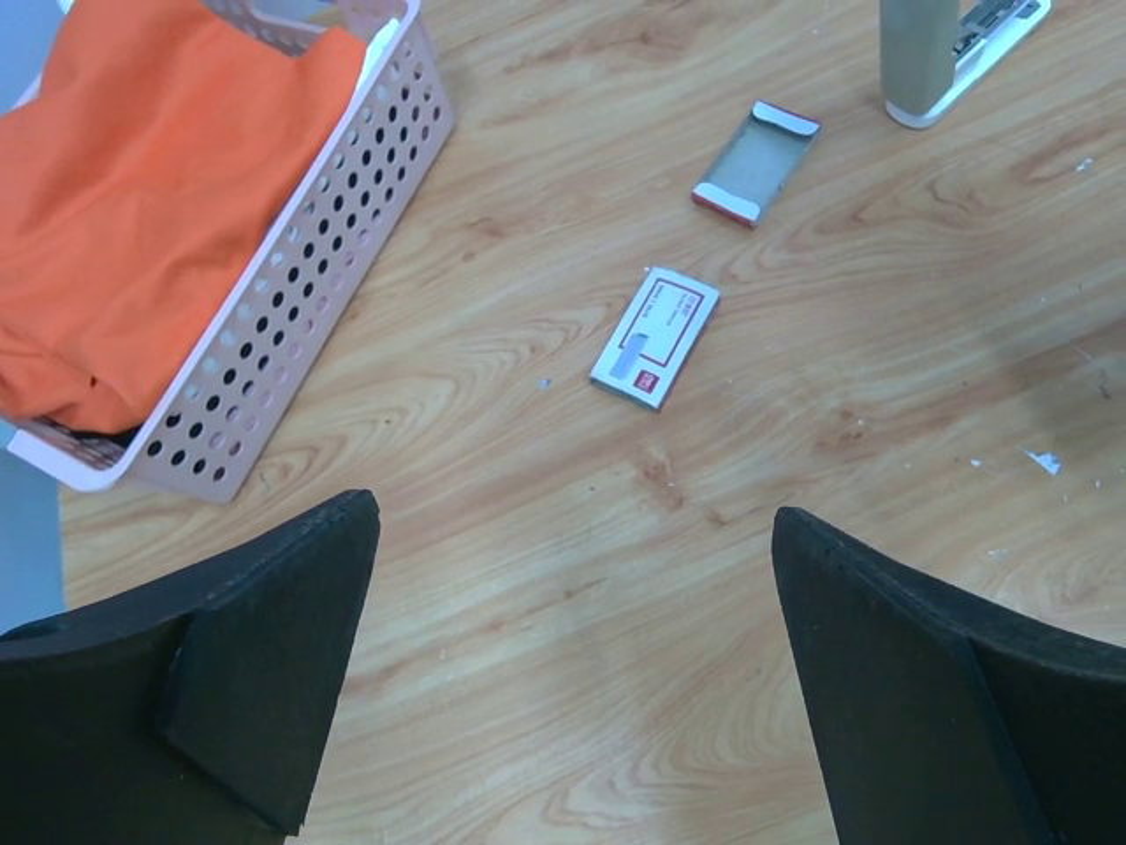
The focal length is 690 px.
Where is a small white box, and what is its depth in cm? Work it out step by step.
Pixel: (639, 365)
Endpoints: (623, 394), (687, 276)
Apparent span = √((687 − 623)² + (394 − 276)²) = 134 px
Actual span ≈ 6.9 cm
Distance = focal length × actual span ÷ apparent span = 690 × 6.9 ÷ 134 = 35.5 cm
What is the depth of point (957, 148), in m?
0.357
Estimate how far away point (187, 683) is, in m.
0.079
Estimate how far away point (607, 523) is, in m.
0.328
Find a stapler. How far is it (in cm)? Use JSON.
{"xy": [936, 53], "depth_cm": 30.3}
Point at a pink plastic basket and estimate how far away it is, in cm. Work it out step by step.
Pixel: (204, 435)
Endpoints: (103, 488), (433, 58)
Apparent span = √((433 − 103)² + (488 − 58)²) = 542 px
Actual span ≈ 27.9 cm
Distance = focal length × actual span ÷ apparent span = 690 × 27.9 ÷ 542 = 35.5 cm
